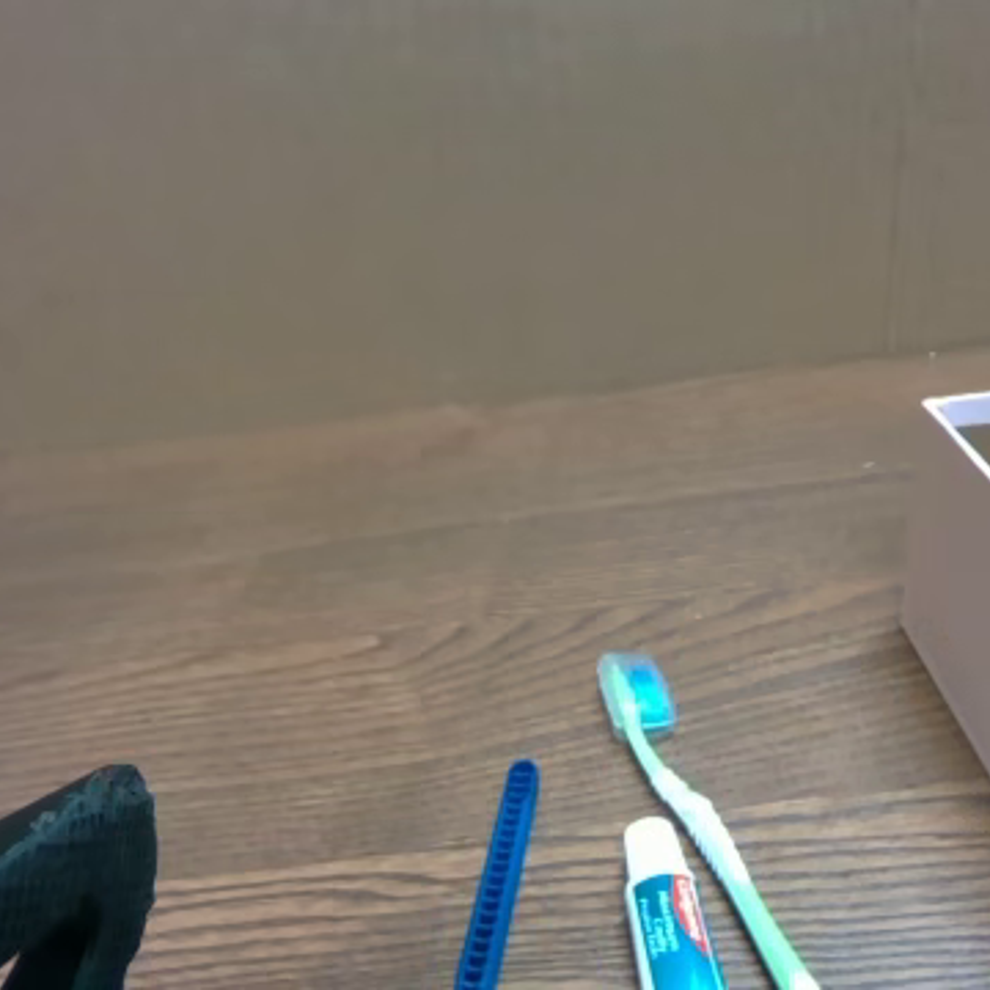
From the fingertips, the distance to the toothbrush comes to 24.3cm.
